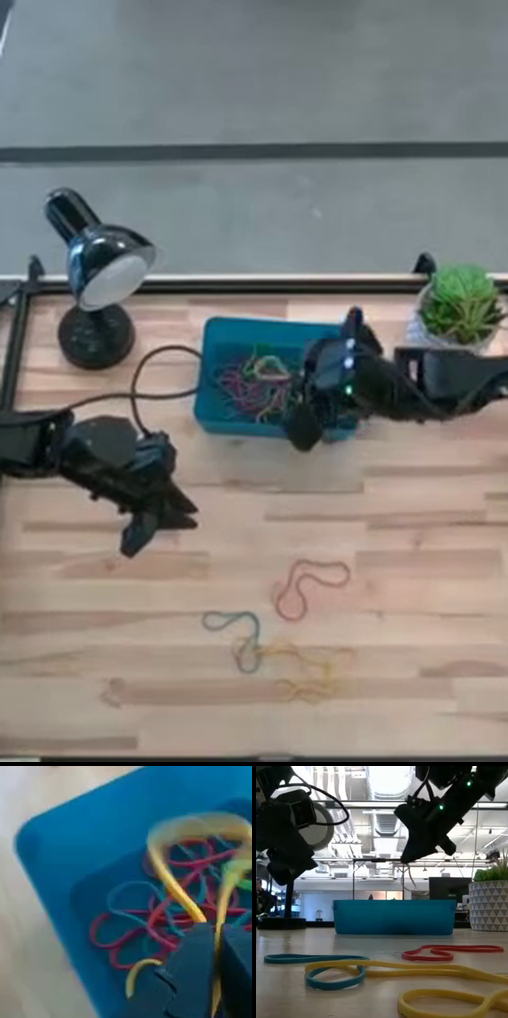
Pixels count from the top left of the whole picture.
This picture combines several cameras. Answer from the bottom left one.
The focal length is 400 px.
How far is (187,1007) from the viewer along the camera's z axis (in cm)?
6.3

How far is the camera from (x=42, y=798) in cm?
34.3

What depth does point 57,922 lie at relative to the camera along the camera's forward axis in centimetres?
22.5

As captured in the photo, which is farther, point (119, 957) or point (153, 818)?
point (153, 818)

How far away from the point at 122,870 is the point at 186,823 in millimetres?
60

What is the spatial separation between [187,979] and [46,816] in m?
0.19

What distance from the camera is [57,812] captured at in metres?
0.25

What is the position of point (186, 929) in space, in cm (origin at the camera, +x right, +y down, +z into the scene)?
(3.8, 2.3, 24.6)

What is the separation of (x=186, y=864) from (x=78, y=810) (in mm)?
82

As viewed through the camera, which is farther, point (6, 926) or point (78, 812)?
point (6, 926)

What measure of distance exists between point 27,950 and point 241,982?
0.722ft

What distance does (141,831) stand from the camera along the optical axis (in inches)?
11.54

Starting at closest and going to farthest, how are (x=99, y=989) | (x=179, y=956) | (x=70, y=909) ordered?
(x=179, y=956), (x=99, y=989), (x=70, y=909)

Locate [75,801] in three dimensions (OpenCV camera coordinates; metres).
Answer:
(-0.030, -0.055, 0.247)

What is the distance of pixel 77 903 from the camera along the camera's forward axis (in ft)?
0.94

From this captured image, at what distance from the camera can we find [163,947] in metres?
0.26

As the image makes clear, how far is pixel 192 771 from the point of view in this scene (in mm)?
274

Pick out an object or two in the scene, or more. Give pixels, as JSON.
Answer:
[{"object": "yellow band", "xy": [193, 868]}]
